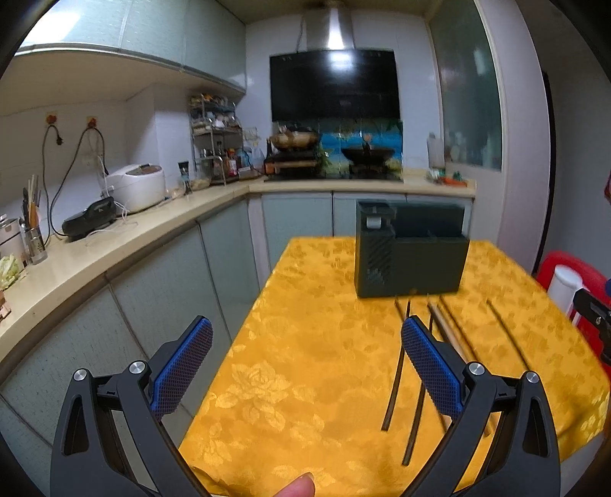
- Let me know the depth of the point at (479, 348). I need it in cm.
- approximately 25.7 cm
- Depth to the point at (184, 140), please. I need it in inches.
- approximately 44.4 in
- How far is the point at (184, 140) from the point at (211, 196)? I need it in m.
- approximately 0.550 m
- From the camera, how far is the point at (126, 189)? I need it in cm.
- approximately 74.7 cm
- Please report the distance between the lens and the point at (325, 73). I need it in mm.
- approximately 1189 mm
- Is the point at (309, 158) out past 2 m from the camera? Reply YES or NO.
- NO
